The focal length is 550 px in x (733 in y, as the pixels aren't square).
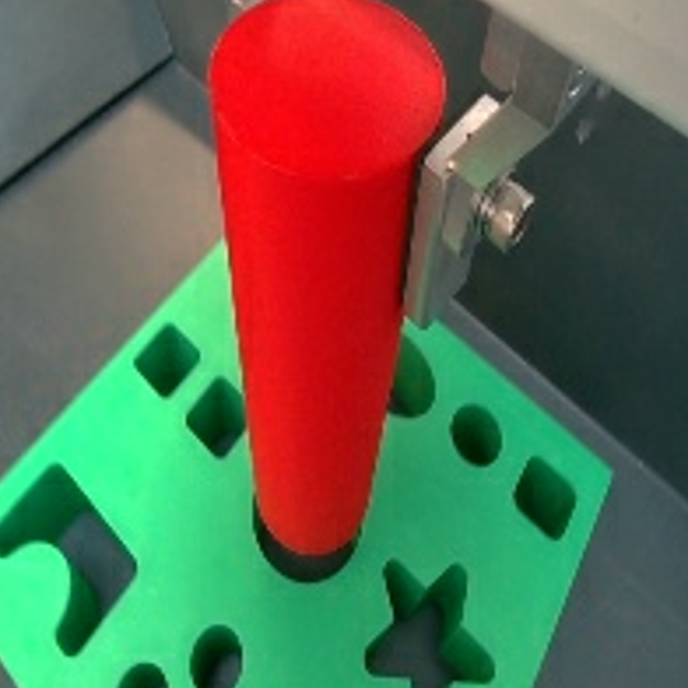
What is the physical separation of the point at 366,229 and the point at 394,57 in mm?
30

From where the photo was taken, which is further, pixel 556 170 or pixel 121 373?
pixel 556 170

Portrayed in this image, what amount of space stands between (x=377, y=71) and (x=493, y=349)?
0.897ft

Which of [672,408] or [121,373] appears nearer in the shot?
[121,373]

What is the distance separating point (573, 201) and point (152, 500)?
25.5cm

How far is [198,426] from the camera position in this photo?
0.291m

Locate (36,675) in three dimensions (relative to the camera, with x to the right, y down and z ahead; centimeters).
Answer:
(-12.6, 10.2, 22.3)

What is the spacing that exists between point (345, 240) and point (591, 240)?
246 mm

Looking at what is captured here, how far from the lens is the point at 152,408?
275mm

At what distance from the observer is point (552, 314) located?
0.343 metres

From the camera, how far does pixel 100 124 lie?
0.422 metres

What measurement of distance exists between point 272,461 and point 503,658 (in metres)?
0.134

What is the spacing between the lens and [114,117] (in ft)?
1.399

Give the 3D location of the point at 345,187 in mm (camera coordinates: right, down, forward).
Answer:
(0, -22, 103)

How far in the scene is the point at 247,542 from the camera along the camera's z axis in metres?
0.253

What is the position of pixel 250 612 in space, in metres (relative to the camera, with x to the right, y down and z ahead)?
(-0.041, 0.088, 0.241)

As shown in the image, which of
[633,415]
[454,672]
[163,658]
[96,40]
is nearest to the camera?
[163,658]

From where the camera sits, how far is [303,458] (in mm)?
170

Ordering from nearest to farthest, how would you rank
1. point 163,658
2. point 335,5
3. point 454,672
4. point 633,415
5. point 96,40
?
point 335,5
point 163,658
point 454,672
point 633,415
point 96,40

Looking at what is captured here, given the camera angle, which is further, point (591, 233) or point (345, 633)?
point (591, 233)

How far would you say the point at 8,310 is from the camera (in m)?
0.348

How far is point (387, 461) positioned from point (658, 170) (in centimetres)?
17.7

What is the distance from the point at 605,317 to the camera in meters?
0.324
